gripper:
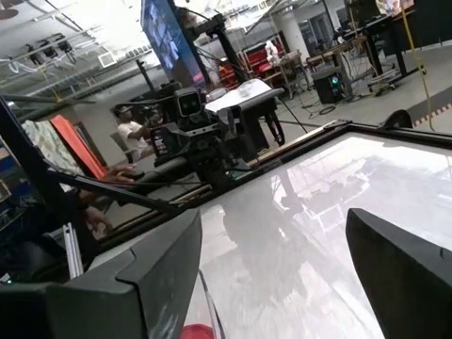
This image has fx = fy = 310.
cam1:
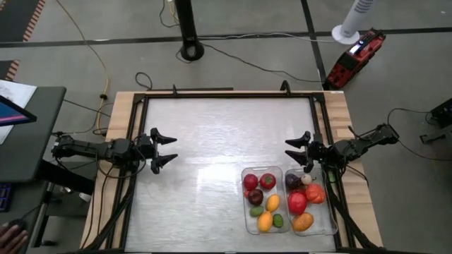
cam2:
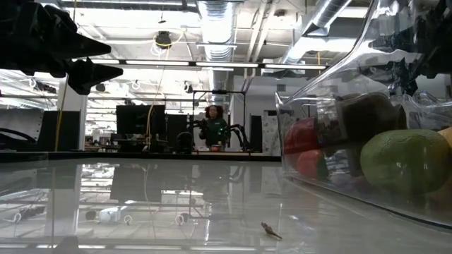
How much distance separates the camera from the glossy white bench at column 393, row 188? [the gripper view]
0.45 meters
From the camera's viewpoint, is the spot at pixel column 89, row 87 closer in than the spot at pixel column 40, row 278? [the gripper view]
no
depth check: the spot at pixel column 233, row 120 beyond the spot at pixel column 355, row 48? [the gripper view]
no
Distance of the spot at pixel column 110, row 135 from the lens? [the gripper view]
5.08 meters
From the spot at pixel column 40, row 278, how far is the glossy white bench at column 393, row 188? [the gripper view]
0.89 meters
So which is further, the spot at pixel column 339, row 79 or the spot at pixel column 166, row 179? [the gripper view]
the spot at pixel column 339, row 79
